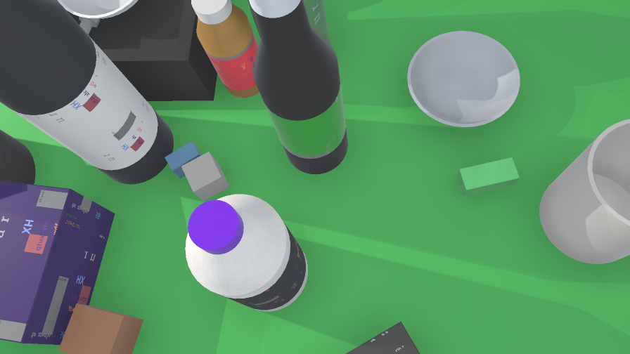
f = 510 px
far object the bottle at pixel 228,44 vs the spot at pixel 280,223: The bottle at pixel 228,44
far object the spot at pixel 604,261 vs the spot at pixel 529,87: The spot at pixel 529,87
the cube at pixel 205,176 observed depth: 45.9 centimetres
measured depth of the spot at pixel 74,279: 43.5 centimetres
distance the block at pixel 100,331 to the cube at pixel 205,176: 15.3 centimetres
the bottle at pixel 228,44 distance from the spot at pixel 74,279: 23.8 centimetres
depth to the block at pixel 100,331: 41.2 centimetres
